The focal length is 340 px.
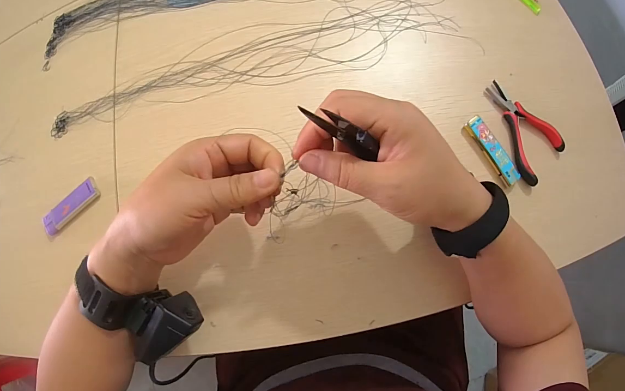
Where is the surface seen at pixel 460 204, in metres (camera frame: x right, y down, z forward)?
(0.093, 0.004, 0.194)

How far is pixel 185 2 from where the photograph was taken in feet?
1.090

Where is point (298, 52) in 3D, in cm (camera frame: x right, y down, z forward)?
(-1.1, -14.9, 32.7)

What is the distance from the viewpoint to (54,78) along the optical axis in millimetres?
307

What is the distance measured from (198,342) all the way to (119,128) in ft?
0.745

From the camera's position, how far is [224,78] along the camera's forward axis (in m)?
0.317

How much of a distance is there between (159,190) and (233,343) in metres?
0.162

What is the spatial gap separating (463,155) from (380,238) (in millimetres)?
126

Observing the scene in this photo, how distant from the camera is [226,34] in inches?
12.86

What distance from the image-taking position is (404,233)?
30.1 cm

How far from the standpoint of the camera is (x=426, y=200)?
189 mm

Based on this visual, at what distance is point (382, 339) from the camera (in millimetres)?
401

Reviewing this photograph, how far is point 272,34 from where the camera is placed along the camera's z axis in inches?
13.00

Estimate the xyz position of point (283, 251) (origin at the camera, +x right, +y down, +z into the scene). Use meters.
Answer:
(-0.025, 0.049, 0.289)

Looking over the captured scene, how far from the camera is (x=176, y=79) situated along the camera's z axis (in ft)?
1.023

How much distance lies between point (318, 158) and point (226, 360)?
404 millimetres
